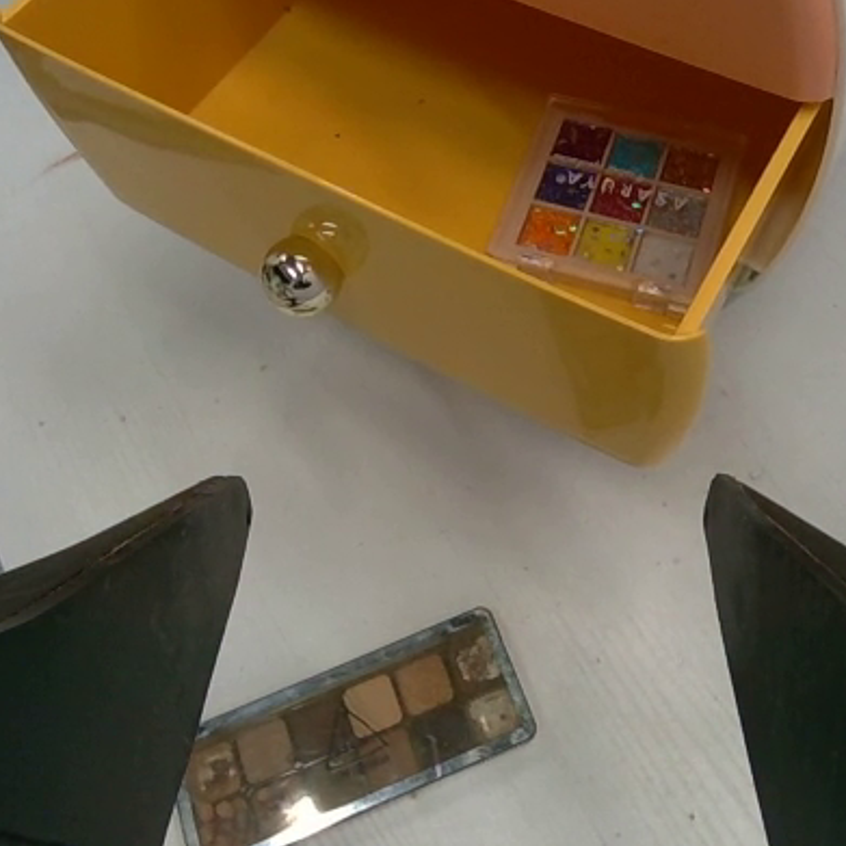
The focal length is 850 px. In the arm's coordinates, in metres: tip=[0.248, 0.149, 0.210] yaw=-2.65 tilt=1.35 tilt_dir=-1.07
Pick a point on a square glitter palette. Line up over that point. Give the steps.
Square glitter palette: pixel (619, 204)
Spot straight below the gripper: (510, 673)
Gap right in the image ≈ 0.038 m
Gap up in the image ≈ 0.134 m
Image right, in the arm's axes = (cos(yaw), sin(yaw)) = (cos(-2.65), sin(-2.65)) = (-0.882, -0.472)
Image up, in the arm's axes = (-sin(yaw), cos(yaw)) = (0.472, -0.882)
Move = gap right × image right + gap up × image up = 0.038 × (-0.882, -0.472) + 0.134 × (0.472, -0.882) = (0.030, -0.136) m
Goal = tip + move = (0.248, 0.149) + (0.030, -0.136) = (0.278, 0.013) m
Distance to move = √(0.030² + (-0.136)²) = 0.139 m
Already lined up (within 0.02 m)? 0.139 ≥ 0.02, so no
